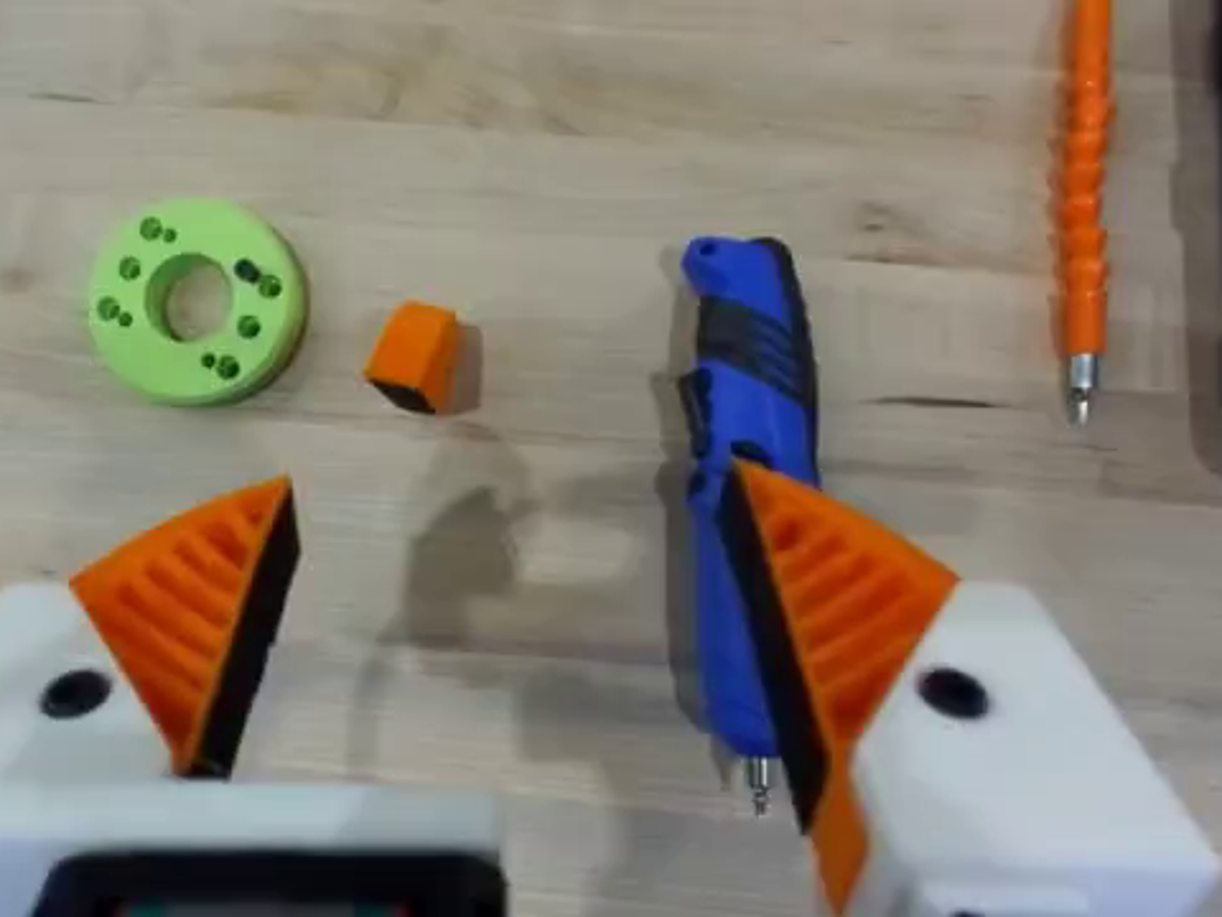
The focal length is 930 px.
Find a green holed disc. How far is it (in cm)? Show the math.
Location: (184, 233)
Endpoints: (90, 301), (304, 301)
Size in the image = 304 − 90 = 214 px
True size ≈ 9.0 cm
Depth = focal length × true size ÷ size in the image = 930 × 9.0 ÷ 214 = 39.1 cm
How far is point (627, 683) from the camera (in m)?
0.391
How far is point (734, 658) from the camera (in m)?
0.349
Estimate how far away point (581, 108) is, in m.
0.413
